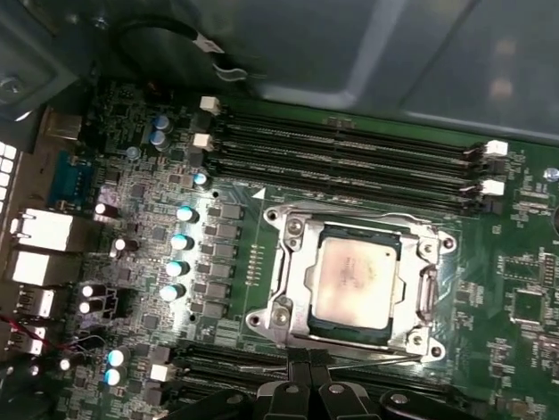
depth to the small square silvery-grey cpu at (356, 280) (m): 0.18
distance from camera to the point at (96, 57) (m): 0.16
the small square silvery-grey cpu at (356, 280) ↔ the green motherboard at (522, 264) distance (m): 0.09
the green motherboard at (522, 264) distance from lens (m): 0.18
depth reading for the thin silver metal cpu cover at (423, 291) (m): 0.18
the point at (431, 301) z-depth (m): 0.18
